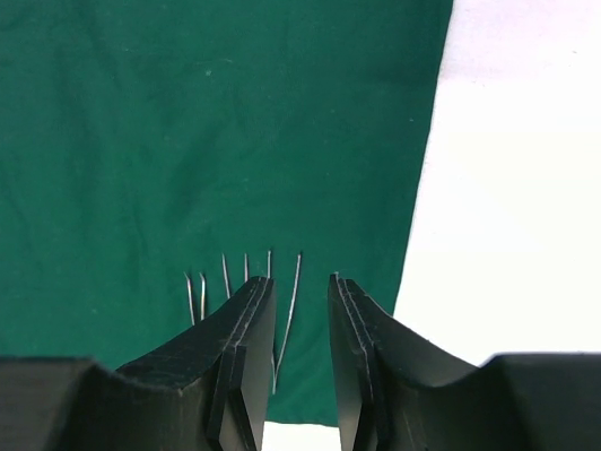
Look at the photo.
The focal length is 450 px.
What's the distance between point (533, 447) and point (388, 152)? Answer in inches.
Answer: 9.5 in
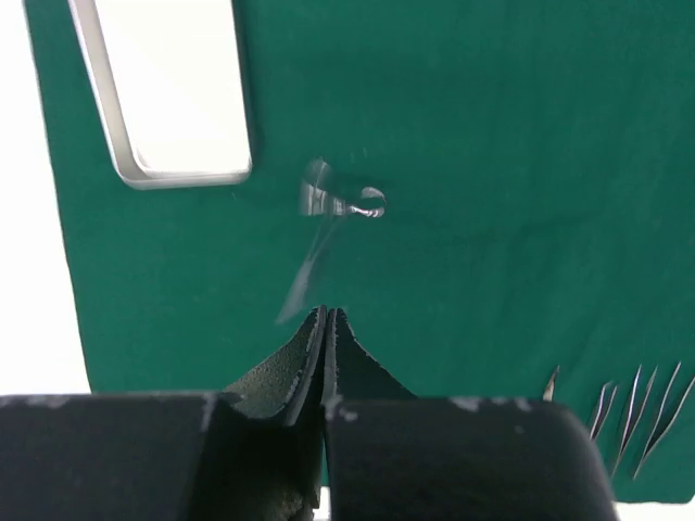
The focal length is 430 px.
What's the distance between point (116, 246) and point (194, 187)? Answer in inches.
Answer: 3.1 in
